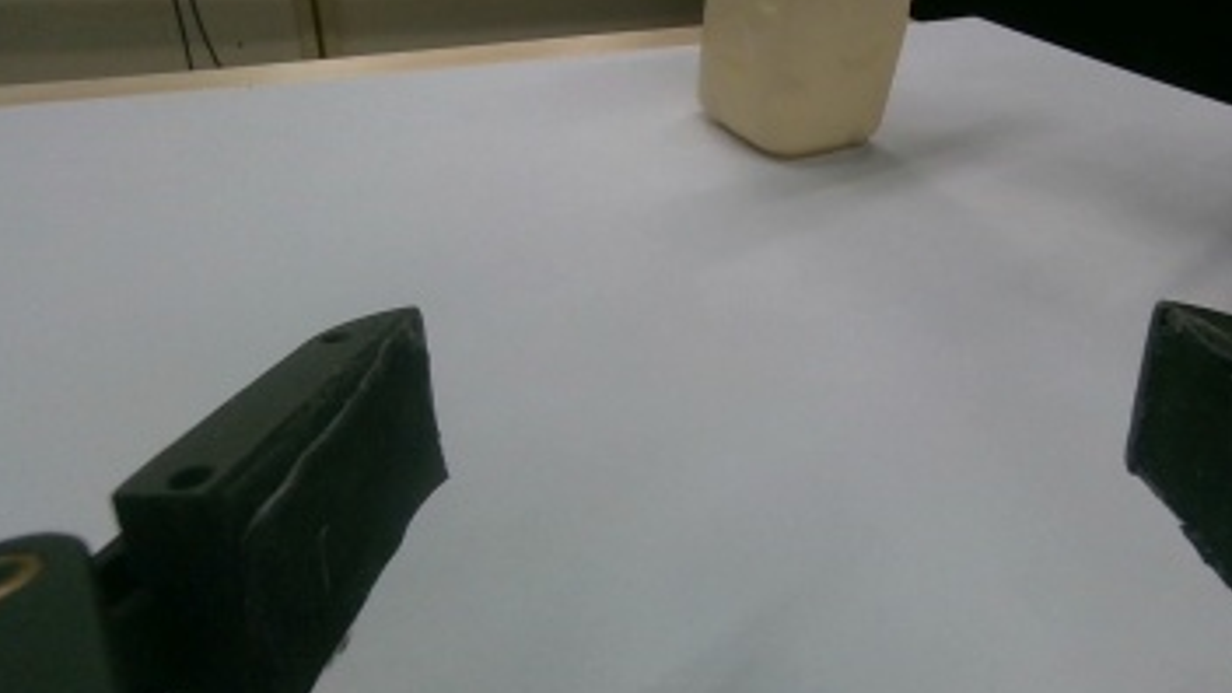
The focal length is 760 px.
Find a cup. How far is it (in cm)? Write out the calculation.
Position in the image: (806, 33)
Endpoints: (706, 17), (901, 43)
Span in pixels = √((901 − 706)² + (43 − 17)²) = 197 px
True span ≈ 9.6 cm
Distance from the camera = focal length × true span ÷ span in pixels = 760 × 9.6 ÷ 197 = 37.0 cm
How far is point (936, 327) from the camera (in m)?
0.28
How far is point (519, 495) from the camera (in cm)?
19.2
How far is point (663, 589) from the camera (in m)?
0.17
